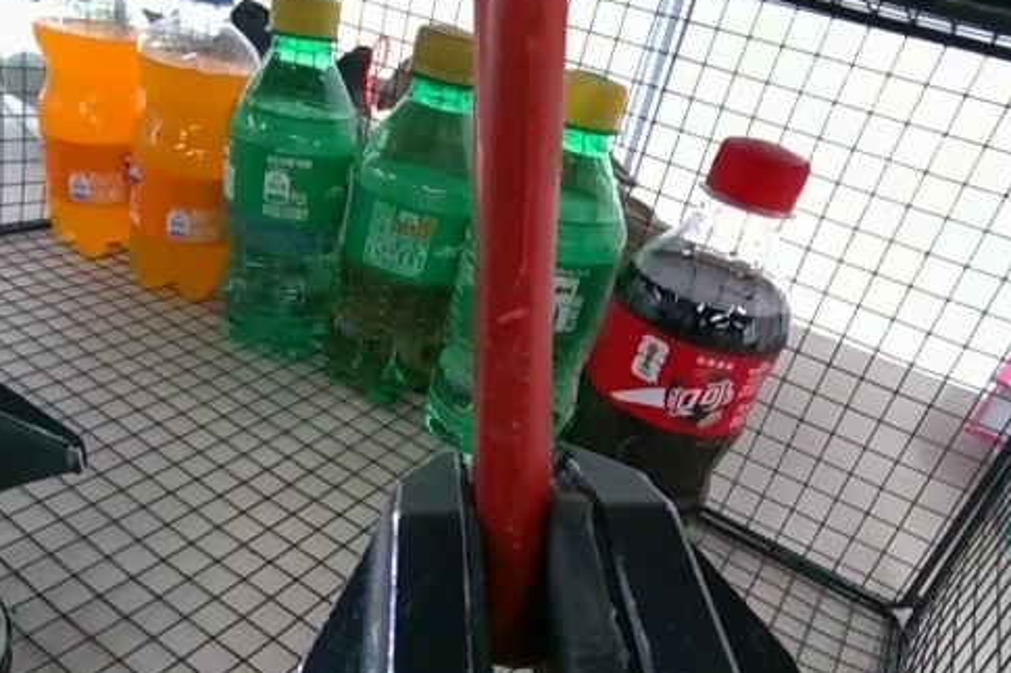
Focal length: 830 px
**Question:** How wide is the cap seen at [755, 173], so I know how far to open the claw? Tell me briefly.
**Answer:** The breadth of the cap seen at [755, 173] is about 2.9 centimetres.

